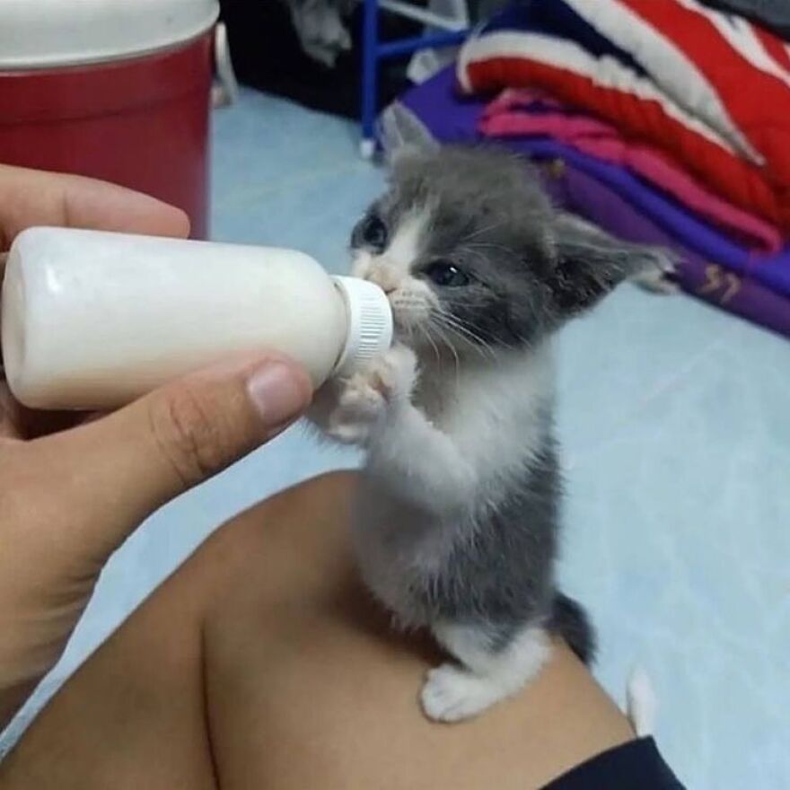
Distance of the bottle cap located at (x=364, y=323) from the lens in inches? -> about 19.9 inches
How long is the bottle cap located at (x=364, y=323) please in inches? -> about 0.9 inches
